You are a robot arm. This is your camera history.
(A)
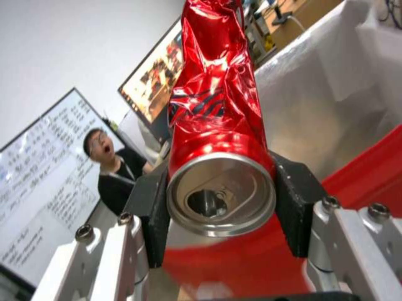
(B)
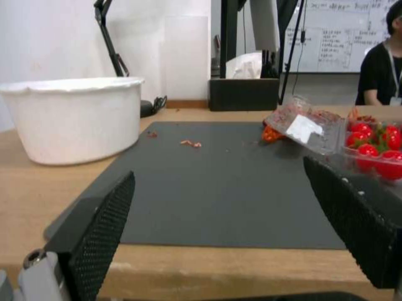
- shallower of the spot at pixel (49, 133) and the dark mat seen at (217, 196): dark mat seen at (217, 196)
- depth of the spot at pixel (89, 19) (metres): 0.72
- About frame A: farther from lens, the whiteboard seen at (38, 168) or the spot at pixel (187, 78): whiteboard seen at (38, 168)
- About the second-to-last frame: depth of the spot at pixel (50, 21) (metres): 2.60
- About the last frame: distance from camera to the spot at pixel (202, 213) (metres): 0.22
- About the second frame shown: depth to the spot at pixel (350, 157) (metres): 0.27
